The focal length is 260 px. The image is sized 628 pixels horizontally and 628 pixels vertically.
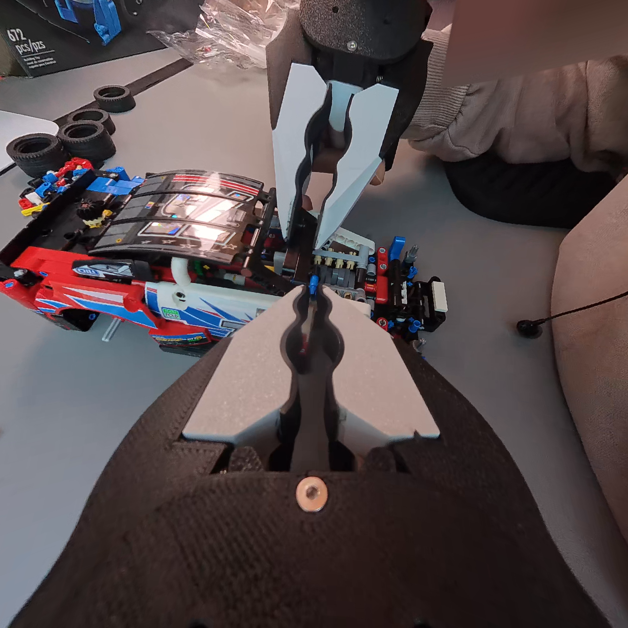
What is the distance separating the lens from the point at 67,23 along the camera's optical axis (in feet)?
1.188

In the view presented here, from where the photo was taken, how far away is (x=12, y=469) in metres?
0.140

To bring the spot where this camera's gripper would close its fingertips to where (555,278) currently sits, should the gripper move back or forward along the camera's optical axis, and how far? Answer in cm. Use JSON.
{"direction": "forward", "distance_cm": 7.9}

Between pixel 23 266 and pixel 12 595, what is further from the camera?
pixel 23 266

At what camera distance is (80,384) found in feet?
0.540

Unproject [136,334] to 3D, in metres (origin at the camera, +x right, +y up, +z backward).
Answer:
(-0.124, -0.014, -0.184)

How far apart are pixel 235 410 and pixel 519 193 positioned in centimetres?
33.6

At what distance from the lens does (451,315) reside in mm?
209

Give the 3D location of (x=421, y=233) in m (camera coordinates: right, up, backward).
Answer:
(0.104, 0.078, -0.256)

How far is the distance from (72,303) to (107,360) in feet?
0.139

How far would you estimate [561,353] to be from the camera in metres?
0.195

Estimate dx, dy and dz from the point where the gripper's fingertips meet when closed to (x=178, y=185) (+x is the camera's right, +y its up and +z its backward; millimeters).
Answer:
(-84, 65, -11)

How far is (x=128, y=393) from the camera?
6.46 inches

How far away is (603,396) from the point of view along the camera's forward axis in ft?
0.545

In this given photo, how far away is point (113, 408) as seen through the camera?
6.26 inches

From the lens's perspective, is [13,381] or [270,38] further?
[270,38]

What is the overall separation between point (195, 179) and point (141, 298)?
0.268 feet

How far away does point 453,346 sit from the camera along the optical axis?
19.5 centimetres

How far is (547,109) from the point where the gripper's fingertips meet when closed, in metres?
0.308

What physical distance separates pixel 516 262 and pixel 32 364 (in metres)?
0.384

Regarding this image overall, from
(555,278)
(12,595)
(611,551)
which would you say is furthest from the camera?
(555,278)

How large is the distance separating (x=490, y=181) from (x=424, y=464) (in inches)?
12.55

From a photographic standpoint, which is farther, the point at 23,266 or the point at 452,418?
the point at 23,266

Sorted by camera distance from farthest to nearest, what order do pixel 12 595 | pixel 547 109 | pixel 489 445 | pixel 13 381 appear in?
pixel 547 109, pixel 13 381, pixel 12 595, pixel 489 445

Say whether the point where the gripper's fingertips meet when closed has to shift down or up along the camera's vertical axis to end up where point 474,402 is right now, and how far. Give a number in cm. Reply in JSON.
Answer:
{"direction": "down", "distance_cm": 7.3}

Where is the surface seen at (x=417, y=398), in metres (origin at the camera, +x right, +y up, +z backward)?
(0.029, -0.024, -0.074)
